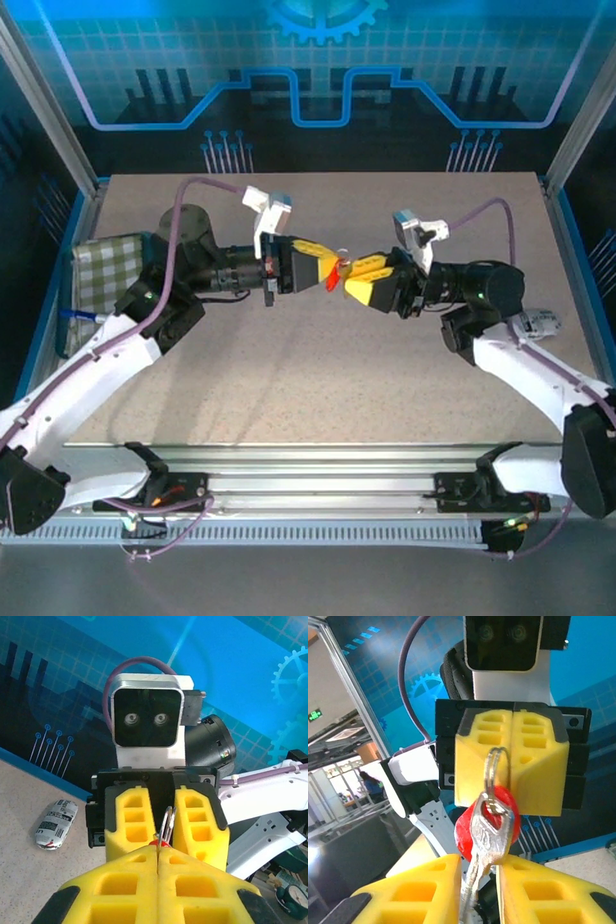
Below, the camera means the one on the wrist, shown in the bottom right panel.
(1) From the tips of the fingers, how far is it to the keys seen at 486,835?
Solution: About 19 mm straight-line.
